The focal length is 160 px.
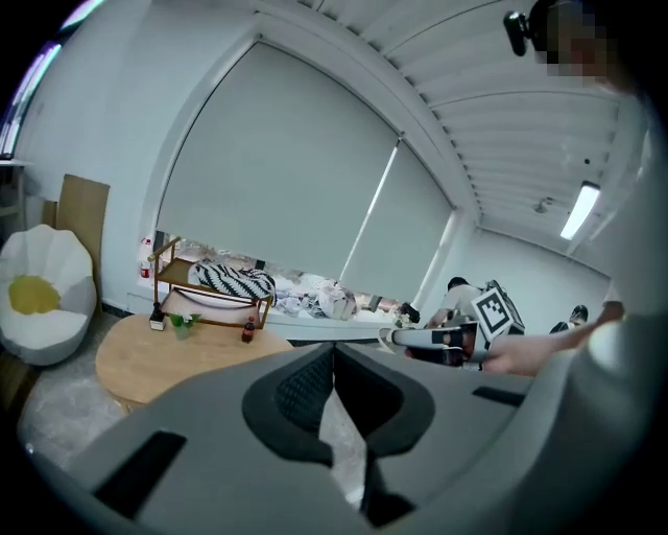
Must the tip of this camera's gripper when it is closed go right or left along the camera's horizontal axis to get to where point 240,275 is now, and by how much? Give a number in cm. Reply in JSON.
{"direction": "left", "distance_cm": 53.1}

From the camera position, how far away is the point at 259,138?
87.2 cm

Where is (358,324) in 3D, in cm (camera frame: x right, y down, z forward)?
(28.5, 68.3, 174.1)

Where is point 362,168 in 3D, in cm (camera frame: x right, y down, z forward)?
(26.6, -88.9, 130.9)

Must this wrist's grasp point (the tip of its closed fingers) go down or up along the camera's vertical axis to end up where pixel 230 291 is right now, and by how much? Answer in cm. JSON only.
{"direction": "down", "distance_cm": 7.4}

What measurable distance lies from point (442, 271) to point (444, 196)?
3.880 feet

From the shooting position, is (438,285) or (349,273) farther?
(438,285)

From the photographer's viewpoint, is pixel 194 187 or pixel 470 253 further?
pixel 470 253

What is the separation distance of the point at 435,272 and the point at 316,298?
82.32 inches

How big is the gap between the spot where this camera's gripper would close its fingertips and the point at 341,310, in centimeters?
147.0

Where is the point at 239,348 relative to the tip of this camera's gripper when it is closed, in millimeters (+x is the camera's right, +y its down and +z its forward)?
(-482, 366, 562)

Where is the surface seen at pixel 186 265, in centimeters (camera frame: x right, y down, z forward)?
(-82.2, 0.4, 69.1)

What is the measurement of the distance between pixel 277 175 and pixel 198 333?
1.123m

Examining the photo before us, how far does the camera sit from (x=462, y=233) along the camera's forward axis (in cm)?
230.6

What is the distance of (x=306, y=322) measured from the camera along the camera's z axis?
53.87 inches

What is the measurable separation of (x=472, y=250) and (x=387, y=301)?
2.001m

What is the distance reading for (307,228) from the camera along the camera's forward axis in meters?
1.287

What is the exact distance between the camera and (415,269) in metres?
2.227

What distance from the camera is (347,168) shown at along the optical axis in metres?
1.247

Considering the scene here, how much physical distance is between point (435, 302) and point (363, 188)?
2.326 metres

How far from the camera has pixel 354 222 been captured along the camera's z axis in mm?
1475

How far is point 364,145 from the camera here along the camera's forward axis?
4.035 ft

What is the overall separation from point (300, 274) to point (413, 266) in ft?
5.335

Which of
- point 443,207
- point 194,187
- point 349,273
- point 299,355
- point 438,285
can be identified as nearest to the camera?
point 299,355

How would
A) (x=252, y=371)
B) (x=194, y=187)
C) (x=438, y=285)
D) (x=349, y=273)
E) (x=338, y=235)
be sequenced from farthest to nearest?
(x=438, y=285) → (x=349, y=273) → (x=338, y=235) → (x=194, y=187) → (x=252, y=371)

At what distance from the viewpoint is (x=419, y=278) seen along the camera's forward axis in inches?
93.13

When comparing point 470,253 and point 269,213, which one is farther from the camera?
point 470,253
